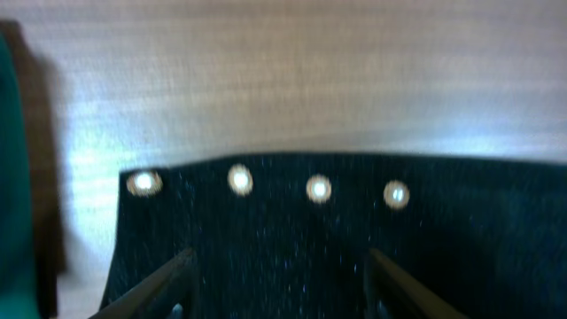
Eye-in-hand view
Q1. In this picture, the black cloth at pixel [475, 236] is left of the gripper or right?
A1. right

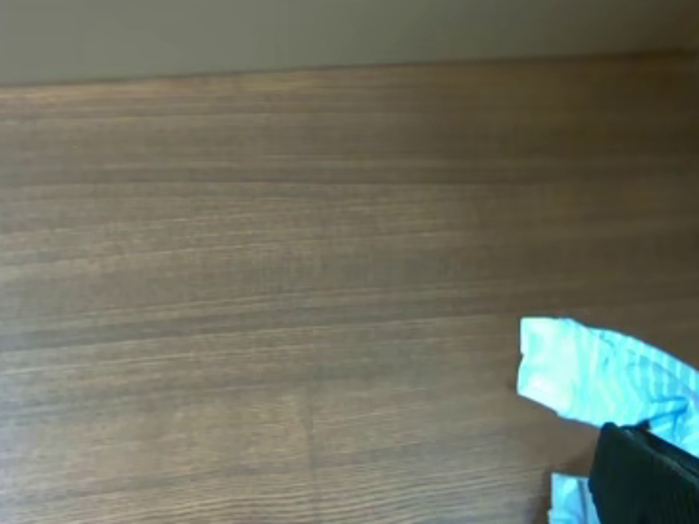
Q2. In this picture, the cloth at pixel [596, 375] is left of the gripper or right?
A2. right

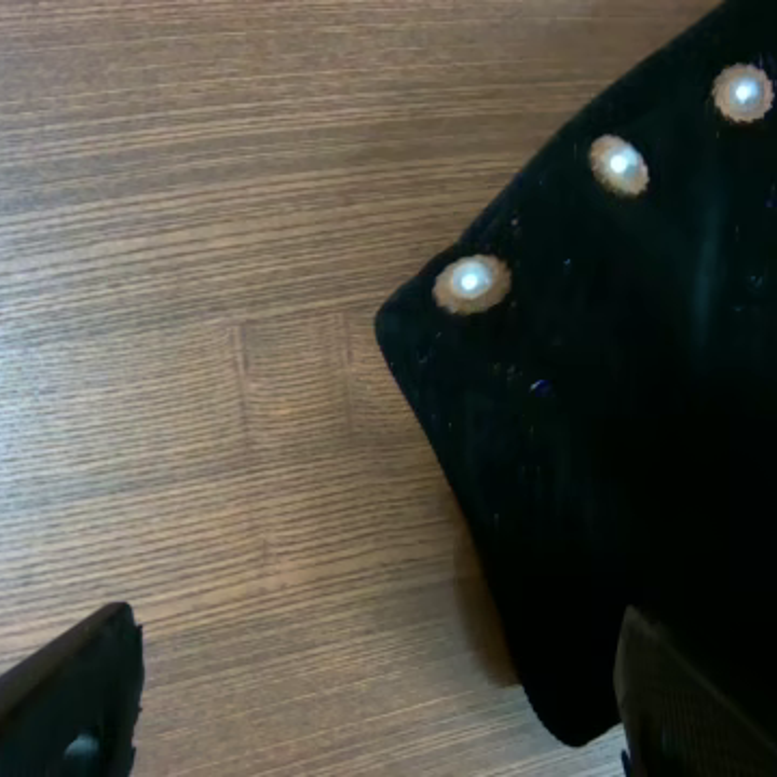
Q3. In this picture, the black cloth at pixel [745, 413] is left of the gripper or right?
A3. right

